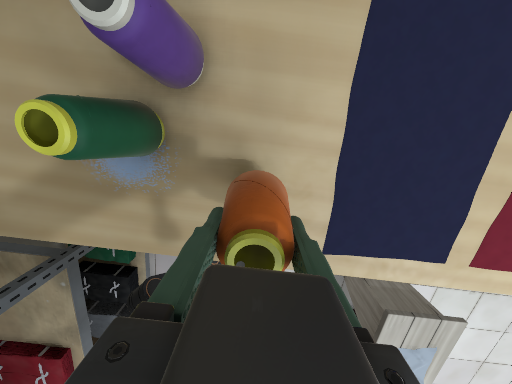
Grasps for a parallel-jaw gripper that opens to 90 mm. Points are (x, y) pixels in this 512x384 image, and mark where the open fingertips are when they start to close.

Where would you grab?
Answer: [[79, 79], [100, 171]]

